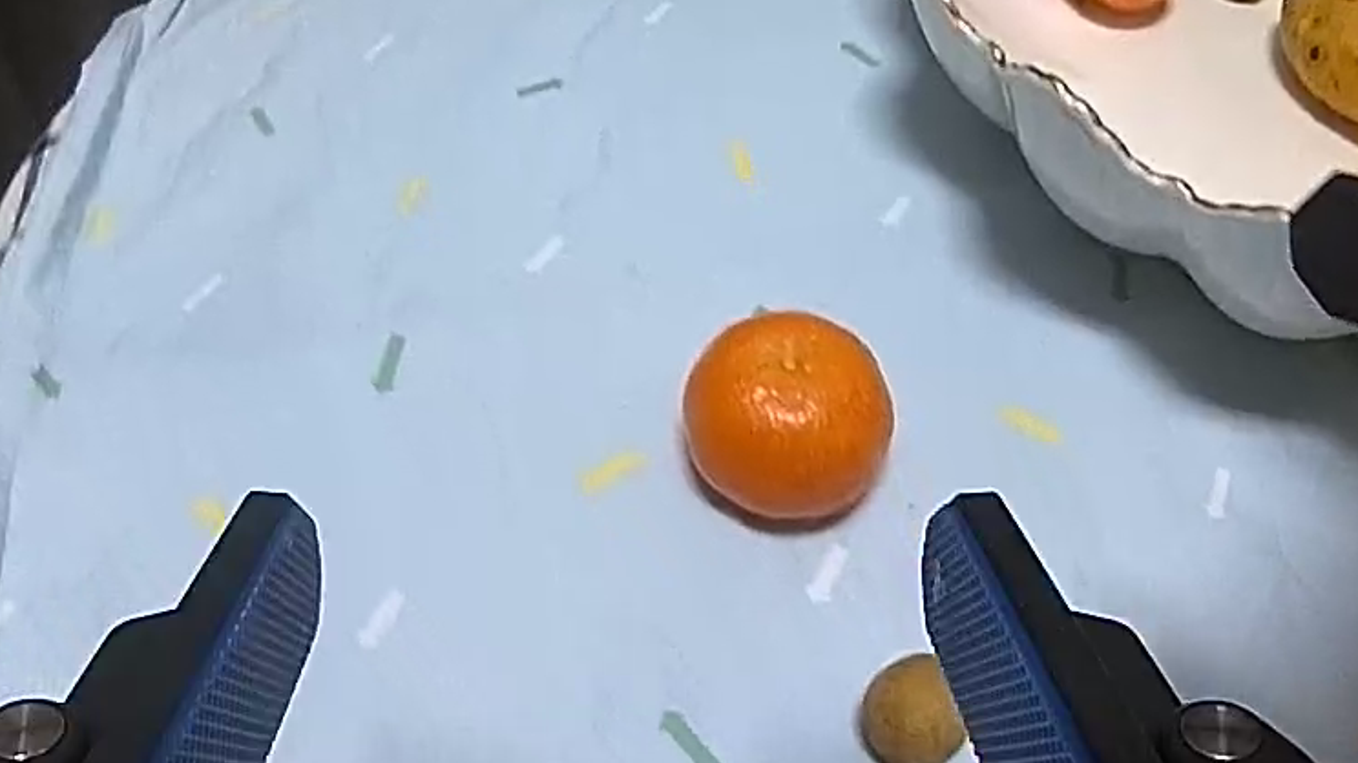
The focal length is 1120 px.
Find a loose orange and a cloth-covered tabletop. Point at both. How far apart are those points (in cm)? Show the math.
Loose orange: pixel (789, 417), depth ≈ 22.2 cm
Cloth-covered tabletop: pixel (451, 115), depth ≈ 34.2 cm
Offset in the image plane ≈ 11.2 cm
Depth offset = 34.2 - 22.2 = 12.0 cm
Total distance = sqrt(offset in the image plane^2 + depth offset^2) = sqrt(11.2^2 + 12.0^2) = 16.4 cm
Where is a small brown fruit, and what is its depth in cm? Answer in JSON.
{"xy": [908, 718], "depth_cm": 18.8}
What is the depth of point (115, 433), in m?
0.258
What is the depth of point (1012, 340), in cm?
26.7
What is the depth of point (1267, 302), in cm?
21.5
